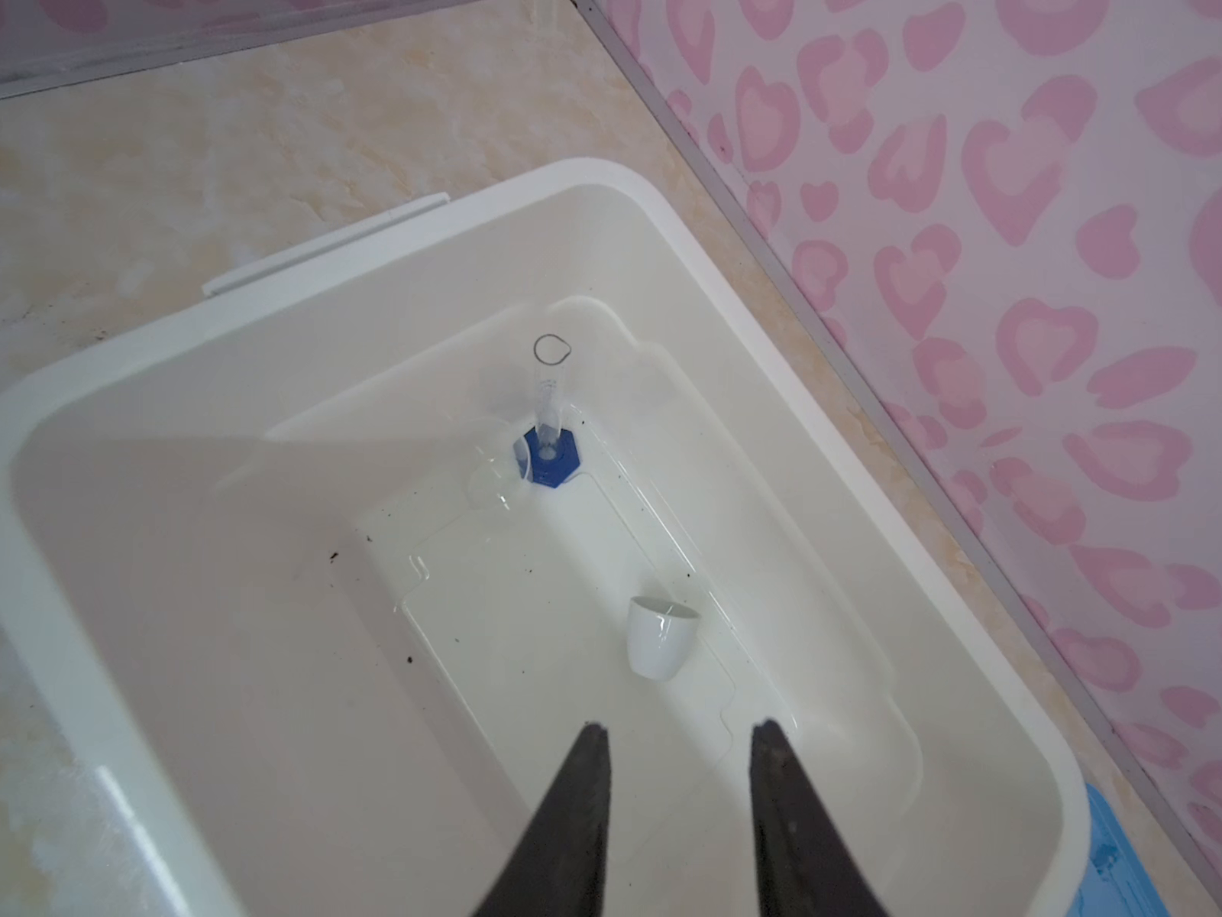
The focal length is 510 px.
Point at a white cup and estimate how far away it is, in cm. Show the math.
Pixel: (662, 625)
Edges: (627, 631), (691, 647)
Apparent span = √((691 − 627)² + (647 − 631)²) = 66 px
True span ≈ 4.2 cm
Distance = focal length × true span / apparent span = 510 × 4.2 / 66 = 32.5 cm
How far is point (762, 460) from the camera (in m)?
0.243
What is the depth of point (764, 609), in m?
0.308
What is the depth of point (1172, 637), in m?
0.365
